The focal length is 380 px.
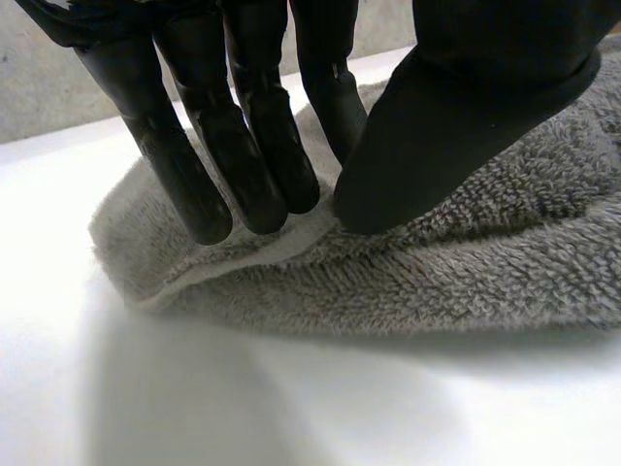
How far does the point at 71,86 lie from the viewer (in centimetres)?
54.5

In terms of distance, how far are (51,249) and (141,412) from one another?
0.161 metres

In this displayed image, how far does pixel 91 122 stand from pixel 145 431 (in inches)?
21.36

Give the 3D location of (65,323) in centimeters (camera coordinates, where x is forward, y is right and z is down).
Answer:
(22.2, -14.4, 5.1)

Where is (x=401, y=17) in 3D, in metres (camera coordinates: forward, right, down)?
(0.818, 0.194, -0.473)

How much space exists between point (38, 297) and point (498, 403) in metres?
0.266

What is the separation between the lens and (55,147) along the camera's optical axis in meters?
0.475

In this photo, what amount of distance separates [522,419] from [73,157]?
475 millimetres

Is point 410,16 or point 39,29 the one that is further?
point 410,16

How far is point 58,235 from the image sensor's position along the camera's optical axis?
28.9 cm

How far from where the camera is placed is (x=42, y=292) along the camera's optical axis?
0.241 m

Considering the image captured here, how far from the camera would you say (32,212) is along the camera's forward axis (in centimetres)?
32.0

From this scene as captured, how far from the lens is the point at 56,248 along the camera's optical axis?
0.277 metres

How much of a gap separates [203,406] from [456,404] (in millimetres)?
117

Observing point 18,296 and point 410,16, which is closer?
point 18,296

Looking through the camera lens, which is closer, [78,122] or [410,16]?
[78,122]

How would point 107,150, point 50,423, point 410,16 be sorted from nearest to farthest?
1. point 50,423
2. point 107,150
3. point 410,16

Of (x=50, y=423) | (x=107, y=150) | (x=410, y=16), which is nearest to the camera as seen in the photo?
(x=50, y=423)

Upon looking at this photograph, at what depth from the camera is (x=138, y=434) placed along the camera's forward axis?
172 mm

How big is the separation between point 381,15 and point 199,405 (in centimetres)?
84.0

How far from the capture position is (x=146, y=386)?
19.0 cm

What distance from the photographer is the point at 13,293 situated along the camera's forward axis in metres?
0.240

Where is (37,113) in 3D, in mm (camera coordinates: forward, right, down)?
(535, -388, -175)
